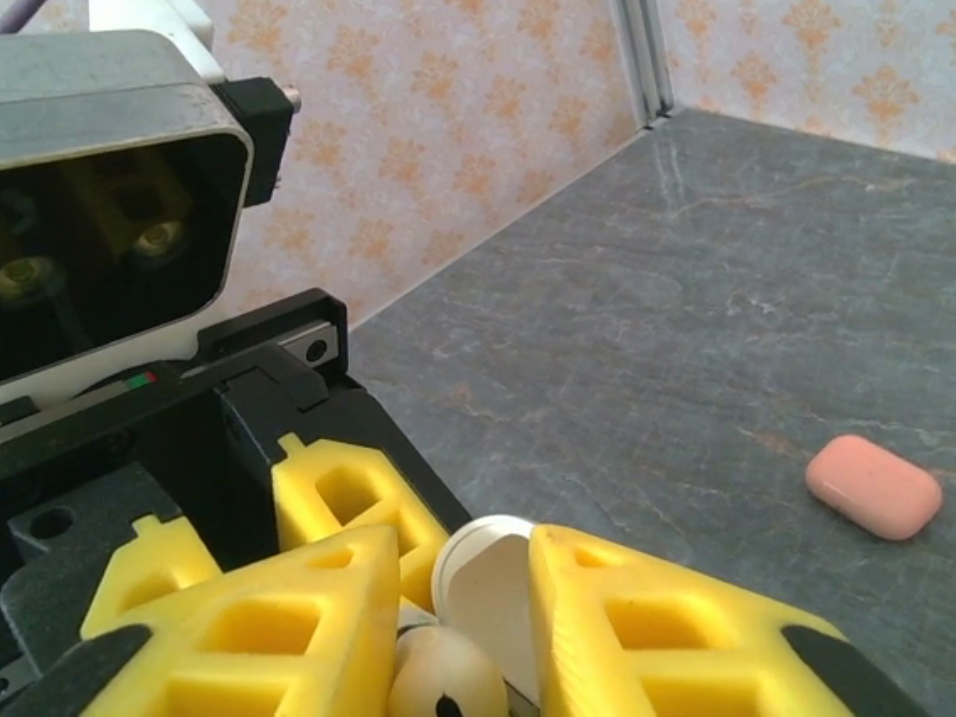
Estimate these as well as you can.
How far left or right, up or down, and forward or back must the fingertips move to reach the white earbud at <446, 685>?
0.1 inches to the left, 0.1 inches down and 0.7 inches back
How far must the end effector travel sideways and vertically to aim directly at the case lid at <497, 583>?
0.2 inches to the right and 0.2 inches down
How far would the fingers have to move in a straight line to touch the salmon-pink case at <871, 488>?
Roughly 13.4 inches
